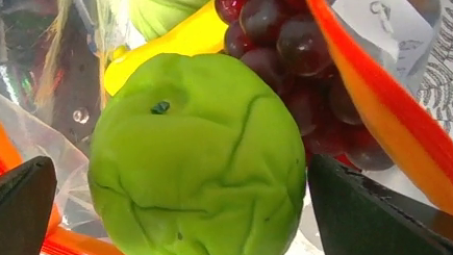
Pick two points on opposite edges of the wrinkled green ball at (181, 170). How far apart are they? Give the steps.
Actual size ≈ 6.0 cm
Edge pixels: (90, 170), (305, 170)
Size in pixels = 305 - 90 = 215 px
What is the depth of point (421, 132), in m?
0.12
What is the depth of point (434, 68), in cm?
26.0
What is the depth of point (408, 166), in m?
0.12
